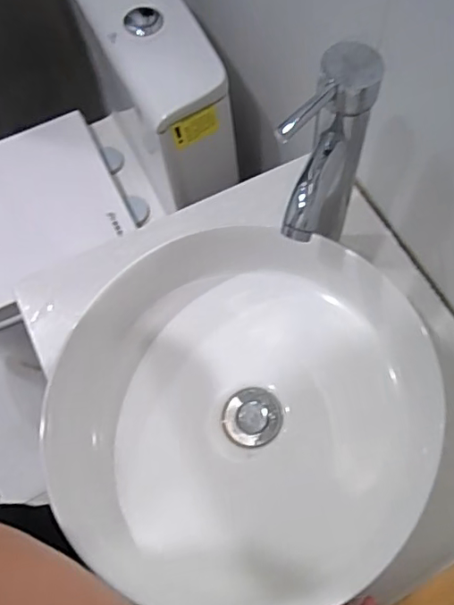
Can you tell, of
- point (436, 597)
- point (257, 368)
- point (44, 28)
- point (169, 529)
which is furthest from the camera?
point (44, 28)

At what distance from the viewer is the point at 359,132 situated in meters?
0.450

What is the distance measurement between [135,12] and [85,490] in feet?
2.244

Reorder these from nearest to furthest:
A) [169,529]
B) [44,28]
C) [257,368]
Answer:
[169,529], [257,368], [44,28]

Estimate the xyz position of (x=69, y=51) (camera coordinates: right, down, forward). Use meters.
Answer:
(-0.314, -0.511, 1.131)

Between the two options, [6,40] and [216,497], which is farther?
[6,40]

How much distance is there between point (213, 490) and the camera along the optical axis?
570 mm

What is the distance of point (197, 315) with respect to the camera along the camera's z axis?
63.0cm

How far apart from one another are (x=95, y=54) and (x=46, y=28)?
0.119 m

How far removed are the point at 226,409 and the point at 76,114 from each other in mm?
795

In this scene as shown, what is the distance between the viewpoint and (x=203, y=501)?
564 millimetres

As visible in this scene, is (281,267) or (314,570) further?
(281,267)

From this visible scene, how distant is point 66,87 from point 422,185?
2.835ft

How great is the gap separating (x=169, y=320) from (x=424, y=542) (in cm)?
35.6

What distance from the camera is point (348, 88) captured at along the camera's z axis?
0.416 meters

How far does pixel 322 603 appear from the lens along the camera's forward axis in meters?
0.433

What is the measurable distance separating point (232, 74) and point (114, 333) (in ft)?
2.106

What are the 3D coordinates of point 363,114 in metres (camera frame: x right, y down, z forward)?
(0.113, -0.156, 0.433)

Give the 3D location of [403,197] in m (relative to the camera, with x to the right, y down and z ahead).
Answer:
(0.212, -0.125, 0.626)

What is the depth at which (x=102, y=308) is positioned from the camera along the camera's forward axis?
62.8 cm

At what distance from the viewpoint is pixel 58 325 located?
687 mm

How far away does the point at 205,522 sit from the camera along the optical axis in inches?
21.68

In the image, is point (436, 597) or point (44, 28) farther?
point (44, 28)
